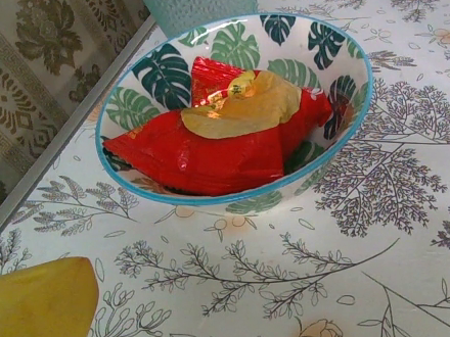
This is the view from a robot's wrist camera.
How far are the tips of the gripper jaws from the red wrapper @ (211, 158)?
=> It's 2.9 inches.
